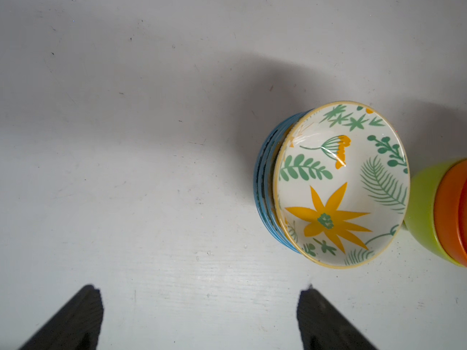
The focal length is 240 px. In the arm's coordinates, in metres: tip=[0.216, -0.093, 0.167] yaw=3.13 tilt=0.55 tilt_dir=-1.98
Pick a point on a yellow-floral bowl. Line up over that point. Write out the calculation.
Yellow-floral bowl: at (344, 185)
Going straight down, the gripper lands at: (166, 218)
Gap right in the image ≈ 0.165 m
Gap up in the image ≈ 0.033 m
Image right, in the arm's axes = (cos(yaw), sin(yaw)) = (cos(3.13), sin(3.13)) = (-1.000, 0.012)
Image up, in the arm's axes = (-sin(yaw), cos(yaw)) = (-0.012, -1.000)
Move = gap right · image right + gap up · image up = 0.165 · (-1.000, 0.012) + 0.033 · (-0.012, -1.000) = (-0.165, -0.031) m
Target = tip + move = (0.216, -0.093) + (-0.165, -0.031) = (0.051, -0.124) m
Length of the move = √((-0.165)² + (-0.031)²) = 0.168 m
Lined up before moving (within 0.02 m)? 0.168 ≥ 0.02, so no
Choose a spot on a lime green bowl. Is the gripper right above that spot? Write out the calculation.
Lime green bowl: at (422, 211)
Going straight down, the gripper lands at: (166, 218)
Gap right in the image ≈ 0.271 m
Gap up in the image ≈ 0.005 m
Image right, in the arm's axes = (cos(yaw), sin(yaw)) = (cos(3.13), sin(3.13)) = (-1.000, 0.012)
Image up, in the arm's axes = (-sin(yaw), cos(yaw)) = (-0.012, -1.000)
Move = gap right · image right + gap up · image up = 0.271 · (-1.000, 0.012) + 0.005 · (-0.012, -1.000) = (-0.271, -0.002) m
Target = tip + move = (0.216, -0.093) + (-0.271, -0.002) = (-0.055, -0.095) m
Length of the move = √((-0.271)² + (-0.002)²) = 0.271 m
Lined up (within 0.02 m)? 0.271 ≥ 0.02, so no
